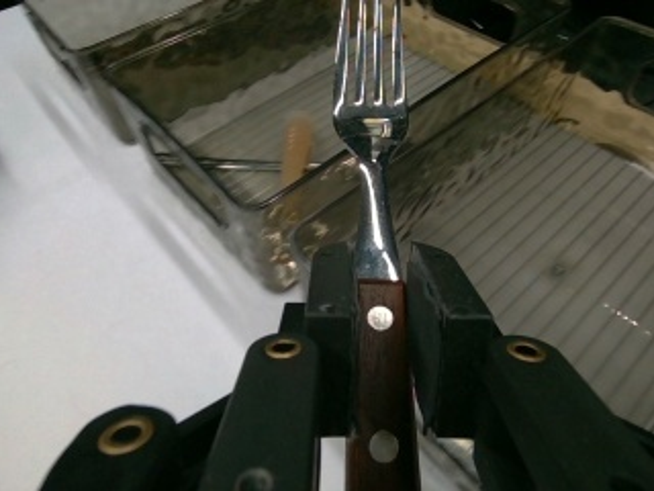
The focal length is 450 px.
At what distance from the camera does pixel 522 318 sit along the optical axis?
236 mm

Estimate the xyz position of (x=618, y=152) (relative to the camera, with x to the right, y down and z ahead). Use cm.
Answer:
(20.2, -6.5, 30.3)

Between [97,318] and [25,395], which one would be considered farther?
[97,318]

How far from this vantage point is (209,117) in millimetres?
340

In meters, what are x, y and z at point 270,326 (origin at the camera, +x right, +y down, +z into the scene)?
(-0.030, 0.044, 0.240)

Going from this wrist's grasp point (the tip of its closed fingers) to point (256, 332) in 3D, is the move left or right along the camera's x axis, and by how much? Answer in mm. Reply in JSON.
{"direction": "left", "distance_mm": 48}

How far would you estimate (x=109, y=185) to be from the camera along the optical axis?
0.31m

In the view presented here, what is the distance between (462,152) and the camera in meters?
0.25

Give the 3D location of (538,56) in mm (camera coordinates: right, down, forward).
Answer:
(139, -124, 288)

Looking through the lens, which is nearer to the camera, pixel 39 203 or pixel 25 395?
pixel 25 395

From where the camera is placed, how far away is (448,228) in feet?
0.89

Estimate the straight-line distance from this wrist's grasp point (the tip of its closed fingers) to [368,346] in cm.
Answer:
3.2

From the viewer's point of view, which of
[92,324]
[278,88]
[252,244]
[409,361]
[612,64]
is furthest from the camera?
[278,88]

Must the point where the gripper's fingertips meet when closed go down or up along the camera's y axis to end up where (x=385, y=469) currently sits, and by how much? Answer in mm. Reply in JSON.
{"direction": "down", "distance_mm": 31}

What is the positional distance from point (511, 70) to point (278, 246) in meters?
0.19

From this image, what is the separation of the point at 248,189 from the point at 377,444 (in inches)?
9.66

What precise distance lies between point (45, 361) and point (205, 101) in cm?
20.4

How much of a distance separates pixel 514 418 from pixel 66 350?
0.813ft

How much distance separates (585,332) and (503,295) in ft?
0.14

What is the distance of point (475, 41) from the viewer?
34.9cm

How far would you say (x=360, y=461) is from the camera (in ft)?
0.25

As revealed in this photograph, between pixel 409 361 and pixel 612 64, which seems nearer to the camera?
pixel 409 361

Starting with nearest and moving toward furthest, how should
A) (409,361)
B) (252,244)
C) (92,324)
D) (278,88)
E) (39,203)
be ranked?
(409,361) → (252,244) → (92,324) → (39,203) → (278,88)

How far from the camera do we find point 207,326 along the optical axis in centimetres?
24.2

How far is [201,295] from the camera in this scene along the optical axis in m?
0.25

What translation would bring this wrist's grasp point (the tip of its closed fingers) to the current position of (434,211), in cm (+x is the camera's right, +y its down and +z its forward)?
(5.5, -2.7, 15.7)

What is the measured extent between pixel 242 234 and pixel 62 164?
0.647ft
